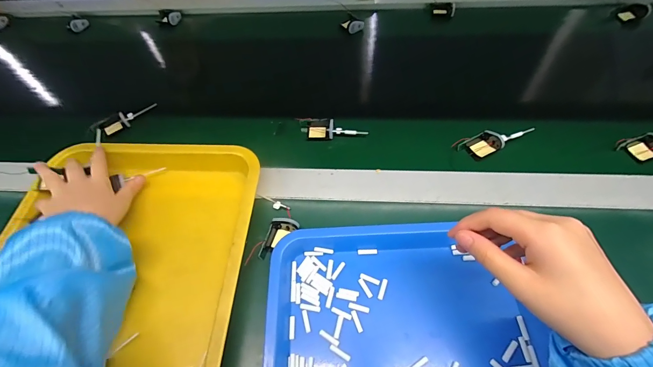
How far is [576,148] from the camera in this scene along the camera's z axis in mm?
502

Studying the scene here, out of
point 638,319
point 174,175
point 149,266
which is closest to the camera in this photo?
point 638,319

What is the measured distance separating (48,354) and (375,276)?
28.9cm

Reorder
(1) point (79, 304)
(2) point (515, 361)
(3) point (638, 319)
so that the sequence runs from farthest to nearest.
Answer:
(2) point (515, 361), (1) point (79, 304), (3) point (638, 319)

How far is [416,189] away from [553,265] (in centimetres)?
22.2

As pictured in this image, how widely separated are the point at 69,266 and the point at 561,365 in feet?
1.323

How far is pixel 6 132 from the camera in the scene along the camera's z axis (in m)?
1.075

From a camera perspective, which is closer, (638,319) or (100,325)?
(638,319)

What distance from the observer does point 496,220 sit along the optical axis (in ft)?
0.789

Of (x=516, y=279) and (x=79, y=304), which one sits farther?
(x=79, y=304)

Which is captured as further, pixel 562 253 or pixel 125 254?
pixel 125 254

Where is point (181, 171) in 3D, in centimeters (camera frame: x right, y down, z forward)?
(-20.4, -1.7, 45.3)

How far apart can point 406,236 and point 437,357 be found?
128 mm

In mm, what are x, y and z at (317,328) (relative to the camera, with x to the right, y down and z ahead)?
(-10, 153, 342)

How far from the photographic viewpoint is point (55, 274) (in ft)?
0.910

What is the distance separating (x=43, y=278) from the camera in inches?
10.57

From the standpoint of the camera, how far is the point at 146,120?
0.546 metres

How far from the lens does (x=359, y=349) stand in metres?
0.329

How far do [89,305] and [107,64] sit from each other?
101.5cm

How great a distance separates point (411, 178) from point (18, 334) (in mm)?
406

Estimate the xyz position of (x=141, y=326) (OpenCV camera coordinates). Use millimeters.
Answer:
(-200, 154, 348)

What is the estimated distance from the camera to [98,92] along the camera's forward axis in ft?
3.526

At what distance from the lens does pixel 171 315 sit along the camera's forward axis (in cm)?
36.2
